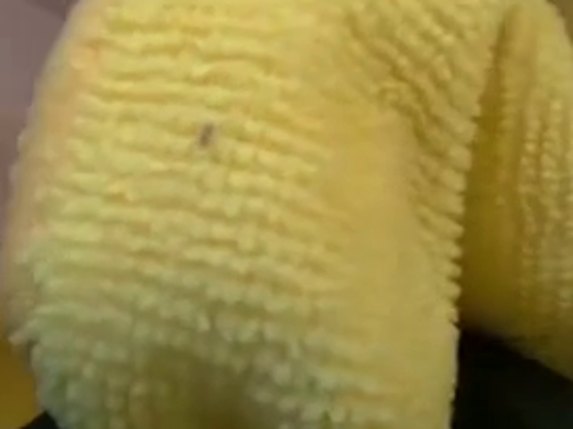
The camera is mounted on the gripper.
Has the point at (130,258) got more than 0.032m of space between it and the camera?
Yes.
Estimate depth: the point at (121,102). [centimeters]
6.3cm.
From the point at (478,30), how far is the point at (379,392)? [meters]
0.035m.
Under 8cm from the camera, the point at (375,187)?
Yes.
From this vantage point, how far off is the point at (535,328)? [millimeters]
77mm.
